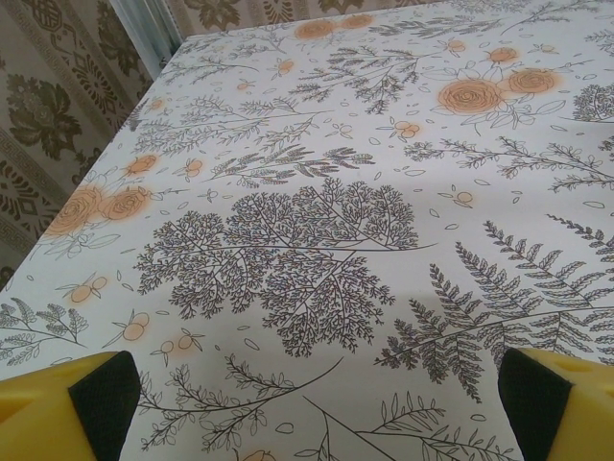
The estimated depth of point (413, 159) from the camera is 22 cm.
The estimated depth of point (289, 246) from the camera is 20 cm.
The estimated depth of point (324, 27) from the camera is 36 cm.
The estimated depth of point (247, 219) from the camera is 22 cm.
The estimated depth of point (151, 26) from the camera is 42 cm.
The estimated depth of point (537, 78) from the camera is 25 cm.
